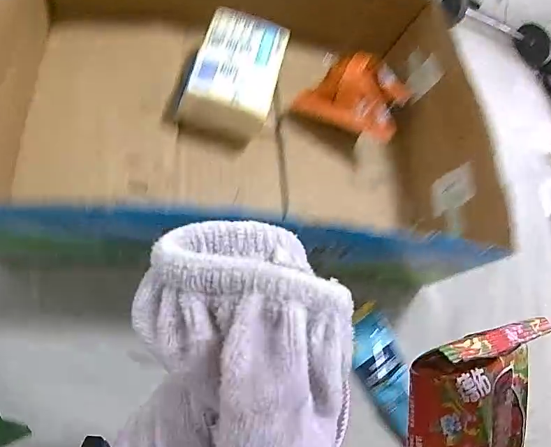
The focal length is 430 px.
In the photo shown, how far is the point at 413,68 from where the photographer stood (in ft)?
1.21

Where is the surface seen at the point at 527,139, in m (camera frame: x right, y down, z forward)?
(0.331, -0.128, 0.488)

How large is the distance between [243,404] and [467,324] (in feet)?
1.01

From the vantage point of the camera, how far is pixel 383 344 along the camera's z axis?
290mm

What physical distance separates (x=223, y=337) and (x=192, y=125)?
25.7 cm

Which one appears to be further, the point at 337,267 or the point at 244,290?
the point at 337,267

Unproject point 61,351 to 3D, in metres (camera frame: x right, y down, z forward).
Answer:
(-0.124, 0.072, 0.219)

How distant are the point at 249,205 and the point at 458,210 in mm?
156

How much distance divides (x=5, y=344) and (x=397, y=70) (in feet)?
1.31

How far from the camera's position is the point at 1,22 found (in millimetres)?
199

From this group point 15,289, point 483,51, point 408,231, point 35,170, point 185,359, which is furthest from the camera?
point 483,51

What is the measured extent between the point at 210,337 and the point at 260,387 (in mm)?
14

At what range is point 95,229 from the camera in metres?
0.20

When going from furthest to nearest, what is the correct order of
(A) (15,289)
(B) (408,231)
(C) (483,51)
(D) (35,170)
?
1. (C) (483,51)
2. (B) (408,231)
3. (D) (35,170)
4. (A) (15,289)

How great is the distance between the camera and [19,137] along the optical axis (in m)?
0.26

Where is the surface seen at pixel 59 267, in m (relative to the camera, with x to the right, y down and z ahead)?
(-0.130, 0.023, 0.237)

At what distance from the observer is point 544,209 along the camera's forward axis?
0.44 m

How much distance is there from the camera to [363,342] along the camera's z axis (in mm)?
287

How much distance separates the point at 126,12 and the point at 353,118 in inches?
8.60

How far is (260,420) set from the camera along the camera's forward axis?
0.07m

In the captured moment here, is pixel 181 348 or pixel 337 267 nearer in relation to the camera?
pixel 181 348

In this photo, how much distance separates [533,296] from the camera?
0.38 m

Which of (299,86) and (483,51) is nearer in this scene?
(299,86)
